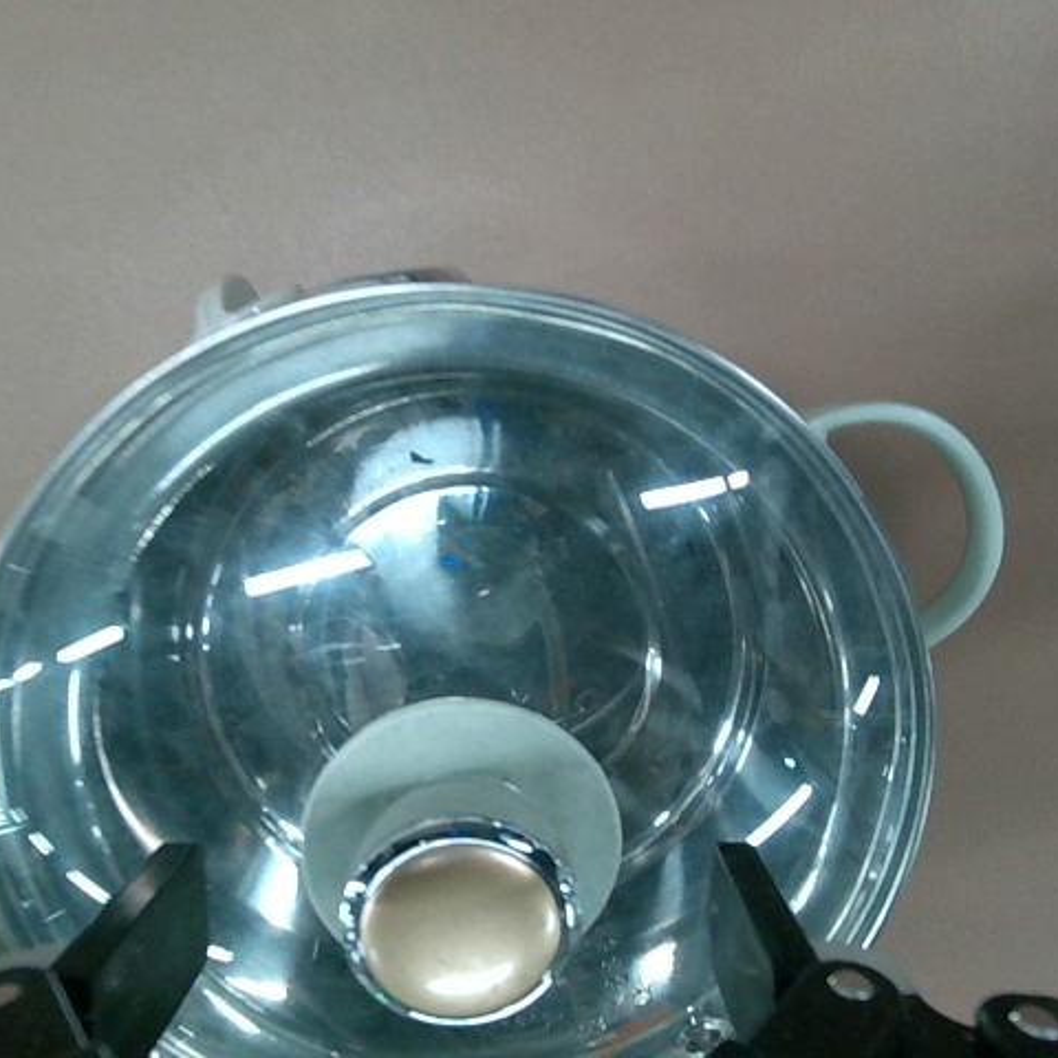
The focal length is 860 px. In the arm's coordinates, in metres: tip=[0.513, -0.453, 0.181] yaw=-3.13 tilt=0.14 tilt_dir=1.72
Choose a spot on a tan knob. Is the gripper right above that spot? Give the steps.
Tan knob: pixel (457, 935)
Going straight down, the gripper lands at: (460, 861)
Gap right in the image ≈ -0.001 m
Gap up in the image ≈ -0.010 m
Image right, in the arm's axes = (cos(yaw), sin(yaw)) = (cos(-3.13), sin(-3.13)) = (-1.000, -0.012)
Image up, in the arm's axes = (-sin(yaw), cos(yaw)) = (0.012, -1.000)
Move = gap right * image right + gap up * image up = -0.001 * (-1.000, -0.012) + (-0.010) * (0.012, -1.000) = (0.001, 0.010) m
Target = tip + move = (0.513, -0.453) + (0.001, 0.010) = (0.514, -0.443) m
Distance to move = sqrt(0.001^2 + 0.010^2) = 0.010 m
Lined up (within 0.02 m)? 0.010 < 0.02, so yes
